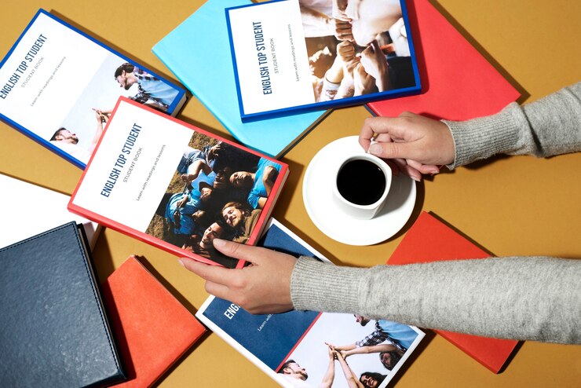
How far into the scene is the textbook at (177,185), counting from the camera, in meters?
approximately 0.891 m
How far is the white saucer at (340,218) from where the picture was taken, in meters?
approximately 0.909 m
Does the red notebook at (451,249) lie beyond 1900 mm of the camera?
no
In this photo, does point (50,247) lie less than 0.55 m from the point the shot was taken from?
no
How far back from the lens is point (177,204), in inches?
approximately 34.8 in
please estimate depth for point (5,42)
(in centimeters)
approximately 98.7 cm
